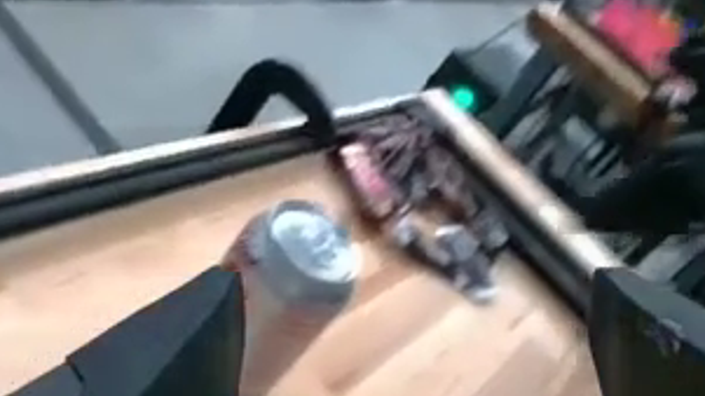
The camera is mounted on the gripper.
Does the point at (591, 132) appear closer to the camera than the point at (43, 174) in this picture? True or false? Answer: false
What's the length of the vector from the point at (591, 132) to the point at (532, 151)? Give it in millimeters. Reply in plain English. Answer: It's about 372mm.
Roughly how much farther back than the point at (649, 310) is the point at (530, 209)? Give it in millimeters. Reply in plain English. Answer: Roughly 748mm.
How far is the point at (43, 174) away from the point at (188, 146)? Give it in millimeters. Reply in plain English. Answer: About 122mm.
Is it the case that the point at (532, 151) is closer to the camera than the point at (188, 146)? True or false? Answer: false
